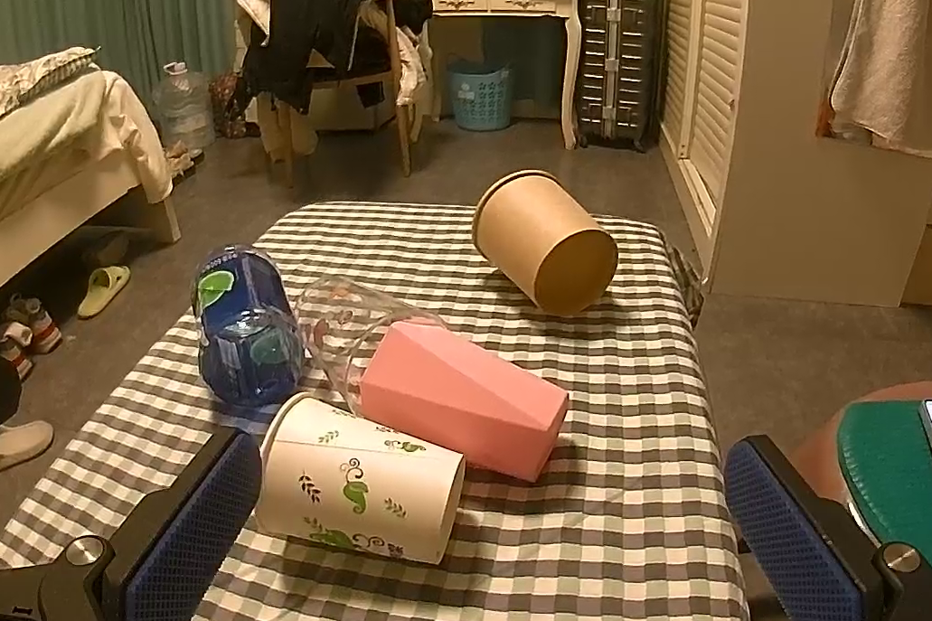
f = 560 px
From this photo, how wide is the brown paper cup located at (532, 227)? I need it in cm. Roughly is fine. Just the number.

7

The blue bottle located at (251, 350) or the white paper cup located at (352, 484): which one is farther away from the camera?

blue bottle

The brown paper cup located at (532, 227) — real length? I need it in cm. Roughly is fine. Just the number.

12

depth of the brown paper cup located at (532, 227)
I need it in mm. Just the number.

396

